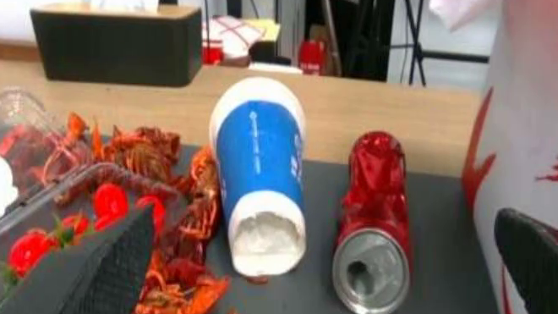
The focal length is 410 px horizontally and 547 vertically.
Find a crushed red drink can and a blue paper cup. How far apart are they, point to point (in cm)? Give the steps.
Crushed red drink can: pixel (373, 247), depth ≈ 28.5 cm
Blue paper cup: pixel (258, 118), depth ≈ 34.4 cm
Difference across the image ≈ 11.3 cm
Depth difference = 34.4 − 28.5 = 5.9 cm
Total distance = √(difference across the image² + depth difference²) = √(11.3² + 5.9²) = 12.7 cm
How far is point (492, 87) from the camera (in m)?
0.330
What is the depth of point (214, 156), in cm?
38.2
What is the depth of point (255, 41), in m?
1.148
